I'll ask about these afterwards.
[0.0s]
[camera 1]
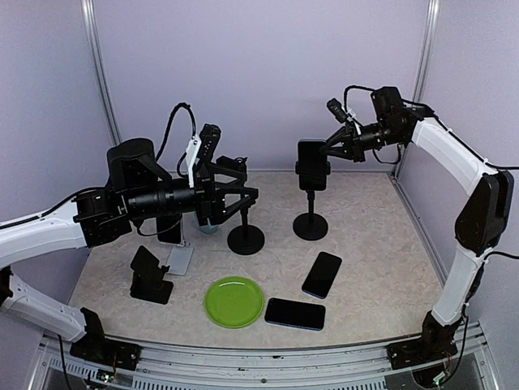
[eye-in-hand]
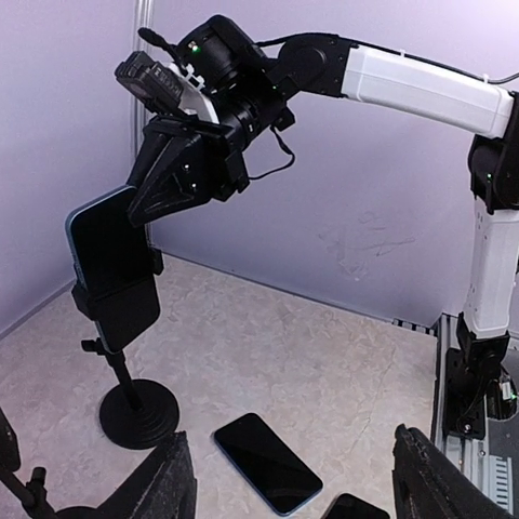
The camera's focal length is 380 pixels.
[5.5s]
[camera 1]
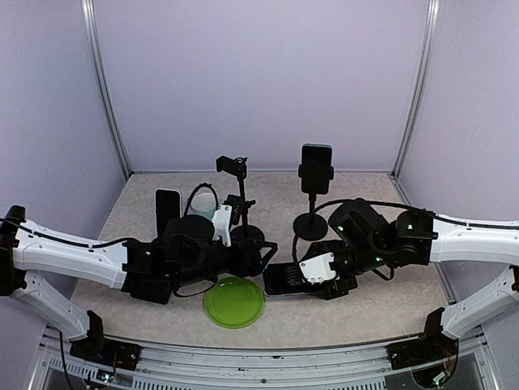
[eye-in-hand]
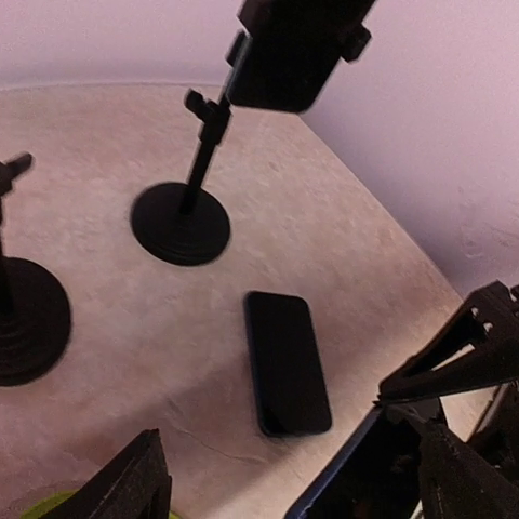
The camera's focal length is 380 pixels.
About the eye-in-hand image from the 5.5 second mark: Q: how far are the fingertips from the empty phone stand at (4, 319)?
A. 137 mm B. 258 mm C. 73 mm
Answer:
B
